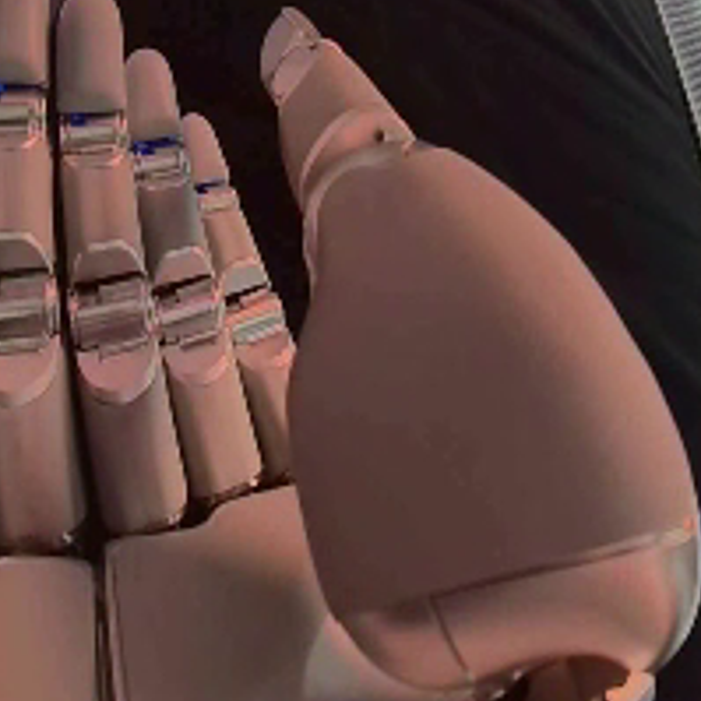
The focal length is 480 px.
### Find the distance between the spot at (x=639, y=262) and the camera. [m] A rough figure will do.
1.18 metres

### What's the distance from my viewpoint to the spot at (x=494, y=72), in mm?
998 millimetres

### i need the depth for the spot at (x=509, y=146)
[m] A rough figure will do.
0.98 metres

